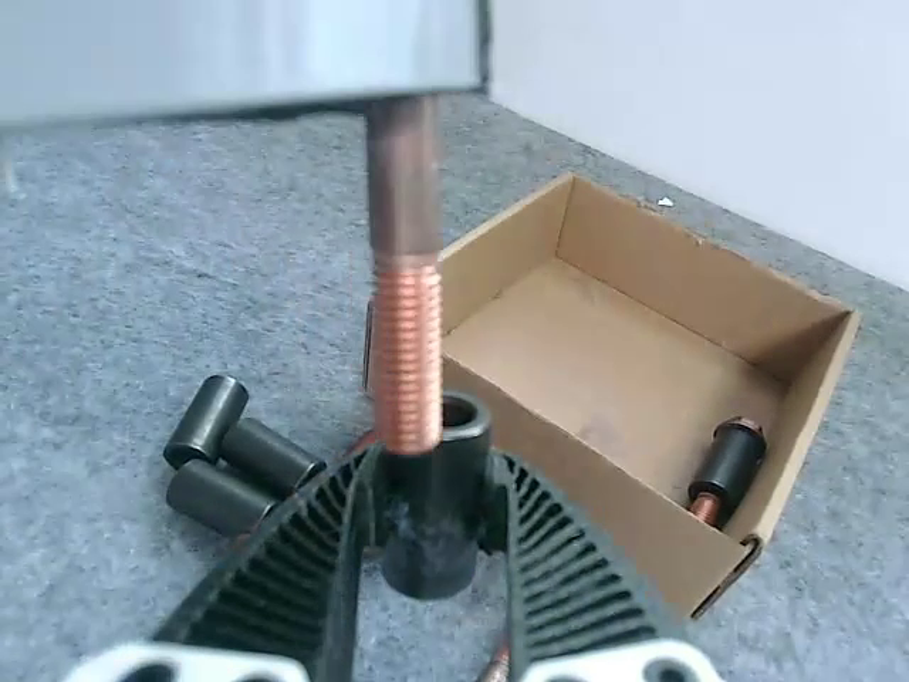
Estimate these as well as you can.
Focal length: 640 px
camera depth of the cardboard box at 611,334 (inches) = 13
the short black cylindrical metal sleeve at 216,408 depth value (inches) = 9
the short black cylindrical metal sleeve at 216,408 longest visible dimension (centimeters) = 3
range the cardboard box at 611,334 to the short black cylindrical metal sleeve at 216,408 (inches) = 7
